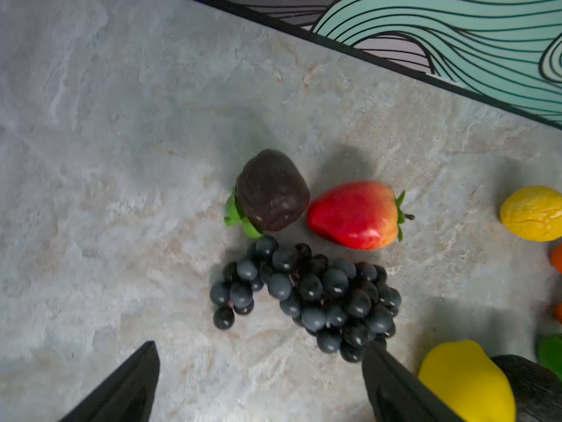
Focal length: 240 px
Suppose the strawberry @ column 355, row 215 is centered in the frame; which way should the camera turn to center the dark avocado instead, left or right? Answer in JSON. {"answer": "left"}
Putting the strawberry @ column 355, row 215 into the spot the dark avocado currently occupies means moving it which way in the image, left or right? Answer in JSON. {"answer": "left"}
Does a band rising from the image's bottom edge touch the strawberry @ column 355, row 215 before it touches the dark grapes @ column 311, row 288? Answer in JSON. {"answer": "no"}
